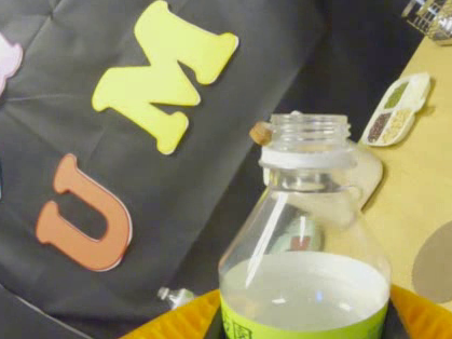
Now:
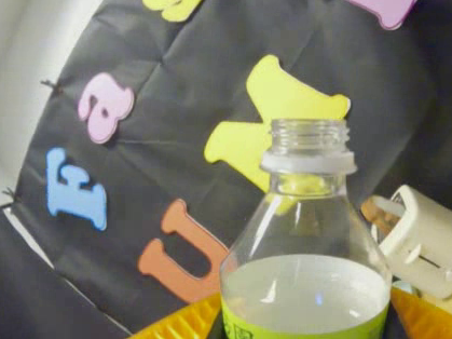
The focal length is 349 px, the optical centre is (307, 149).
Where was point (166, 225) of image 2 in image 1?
[59, 184]
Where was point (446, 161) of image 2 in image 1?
[336, 89]
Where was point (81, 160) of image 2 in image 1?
out of view
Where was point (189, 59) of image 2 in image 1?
[79, 10]
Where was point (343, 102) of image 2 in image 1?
[231, 39]
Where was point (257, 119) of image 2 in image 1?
[144, 62]
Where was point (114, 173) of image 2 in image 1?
[4, 135]
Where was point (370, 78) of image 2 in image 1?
[258, 15]
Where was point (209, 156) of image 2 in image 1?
[97, 104]
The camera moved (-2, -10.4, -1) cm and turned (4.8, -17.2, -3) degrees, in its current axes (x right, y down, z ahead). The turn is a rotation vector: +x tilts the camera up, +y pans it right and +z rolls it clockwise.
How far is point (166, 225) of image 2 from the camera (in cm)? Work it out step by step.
In image 1: (59, 184)
Lens distortion: too large to triangulate
Depth by eye ≈ 95.0 cm
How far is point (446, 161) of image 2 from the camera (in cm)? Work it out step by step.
In image 1: (336, 89)
Lens distortion: too large to triangulate
Depth by eye ≈ 77.5 cm
